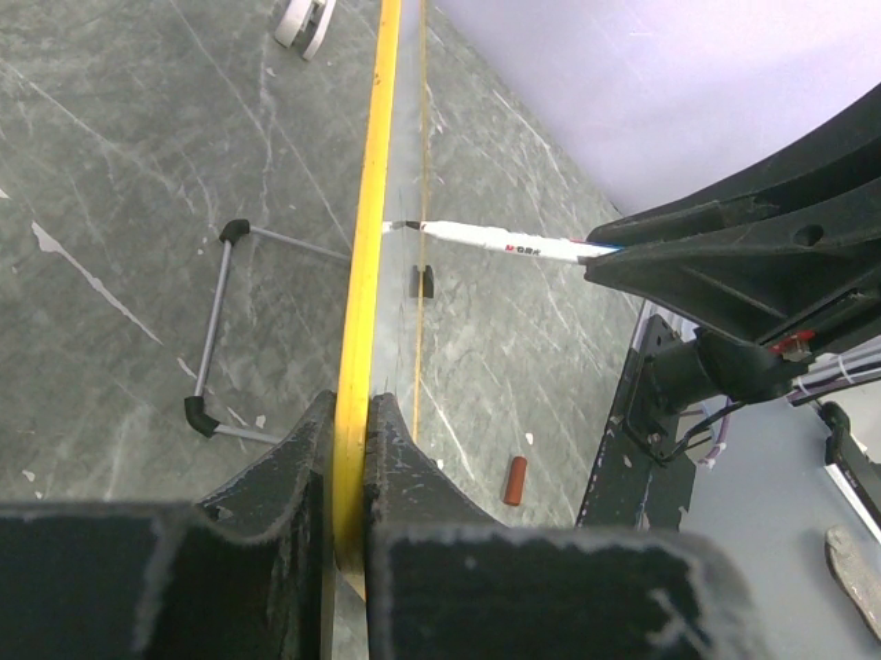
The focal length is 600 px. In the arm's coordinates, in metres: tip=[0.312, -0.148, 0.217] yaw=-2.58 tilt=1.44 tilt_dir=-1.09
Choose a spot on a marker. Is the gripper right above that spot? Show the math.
Marker: pixel (570, 250)
Spot straight below the gripper: (146, 540)
Gap right in the picture ≈ 0.107 m
Gap up in the picture ≈ 0.101 m
Picture right, in the arm's axes = (cos(yaw), sin(yaw)) = (cos(-2.58), sin(-2.58)) = (-0.846, -0.533)
Picture up, in the arm's axes = (-sin(yaw), cos(yaw)) = (0.533, -0.846)
Move = gap right * picture right + gap up * picture up = 0.107 * (-0.846, -0.533) + 0.101 * (0.533, -0.846) = (-0.037, -0.142) m
Target = tip + move = (0.312, -0.148) + (-0.037, -0.142) = (0.275, -0.290) m
Length of the move = sqrt((-0.037)^2 + (-0.142)^2) = 0.147 m
Lined up (within 0.02 m)? 0.147 >= 0.02, so no
